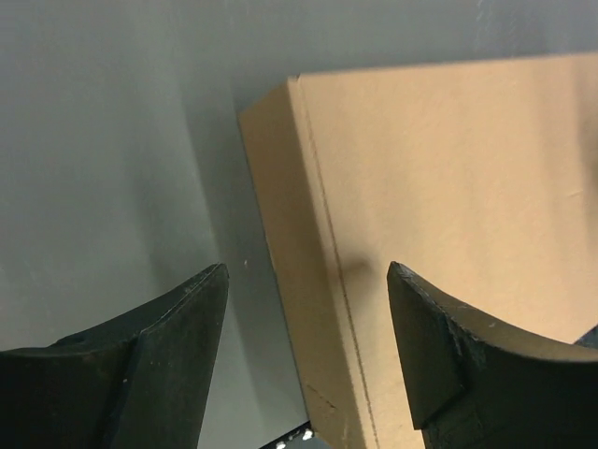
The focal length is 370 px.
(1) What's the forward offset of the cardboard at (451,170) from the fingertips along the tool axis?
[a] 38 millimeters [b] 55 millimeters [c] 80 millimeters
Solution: b
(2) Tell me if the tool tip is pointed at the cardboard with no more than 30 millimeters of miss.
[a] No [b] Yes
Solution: a
